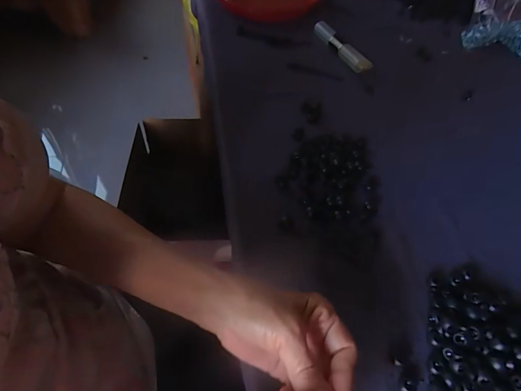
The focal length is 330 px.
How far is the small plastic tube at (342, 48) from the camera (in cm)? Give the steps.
Edges: (314, 25), (366, 70)
True size ≈ 13.3 cm
Size in pixels = sqrt((366 - 314)^2 + (70 - 25)^2) = 69 px
Depth = focal length * true size / size in pixels = 330 * 13.3 / 69 = 63.6 cm
